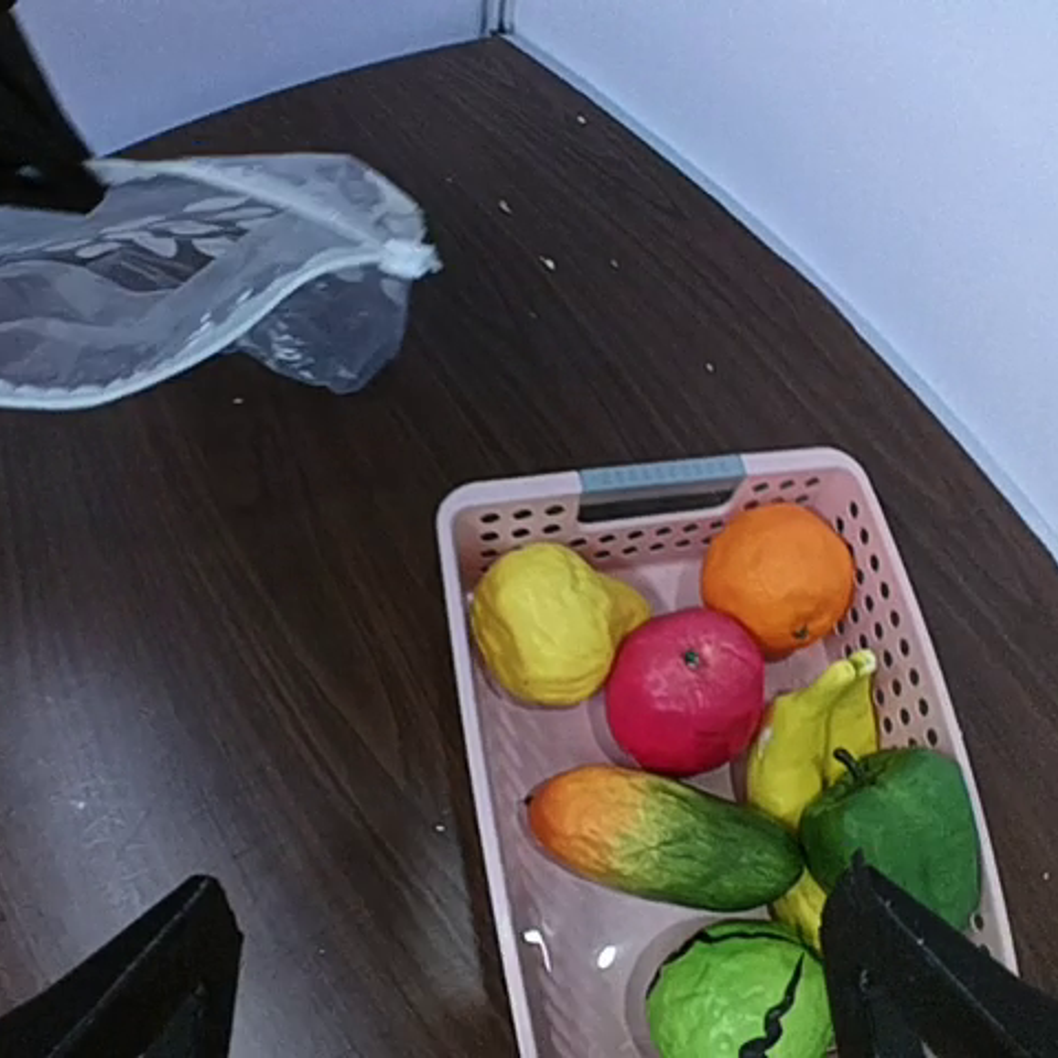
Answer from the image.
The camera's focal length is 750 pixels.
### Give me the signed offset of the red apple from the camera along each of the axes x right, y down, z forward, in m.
(0.067, 0.068, 0.300)

